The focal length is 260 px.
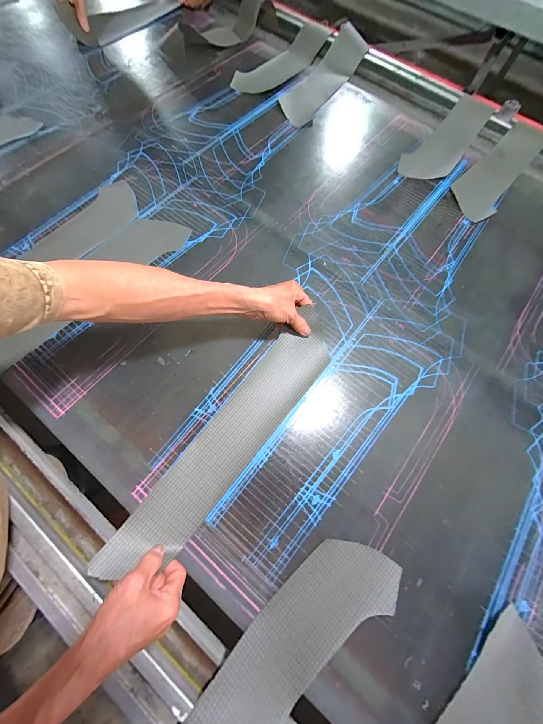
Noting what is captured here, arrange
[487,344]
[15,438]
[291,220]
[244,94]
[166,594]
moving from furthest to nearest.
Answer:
[244,94] > [291,220] > [487,344] > [15,438] > [166,594]

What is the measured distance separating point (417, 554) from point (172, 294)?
0.485m

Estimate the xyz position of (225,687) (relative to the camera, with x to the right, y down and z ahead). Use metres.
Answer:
(-0.052, 0.368, 0.297)

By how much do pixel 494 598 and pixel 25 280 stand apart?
0.662 m

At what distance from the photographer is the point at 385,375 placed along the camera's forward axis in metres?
0.448

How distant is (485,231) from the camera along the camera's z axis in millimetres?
552

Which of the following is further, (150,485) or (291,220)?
(291,220)

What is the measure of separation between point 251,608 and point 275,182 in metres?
0.754

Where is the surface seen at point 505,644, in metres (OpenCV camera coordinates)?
(0.299, 0.361, 0.335)

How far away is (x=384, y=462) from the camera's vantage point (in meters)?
0.402

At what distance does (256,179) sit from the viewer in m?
0.579

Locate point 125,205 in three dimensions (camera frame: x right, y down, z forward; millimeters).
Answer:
(-303, -323, 543)

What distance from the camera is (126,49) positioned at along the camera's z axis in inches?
27.92

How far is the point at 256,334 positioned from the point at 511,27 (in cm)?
134.1

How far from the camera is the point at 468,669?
32.4 cm

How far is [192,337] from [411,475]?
41.5 cm

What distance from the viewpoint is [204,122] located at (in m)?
0.632

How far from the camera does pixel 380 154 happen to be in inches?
23.93

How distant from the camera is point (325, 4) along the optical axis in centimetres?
154.5

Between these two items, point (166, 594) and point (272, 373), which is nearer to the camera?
point (166, 594)

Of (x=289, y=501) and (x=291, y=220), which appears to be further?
(x=291, y=220)

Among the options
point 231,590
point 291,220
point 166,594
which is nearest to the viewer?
point 166,594

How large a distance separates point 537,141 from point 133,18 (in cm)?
110.8
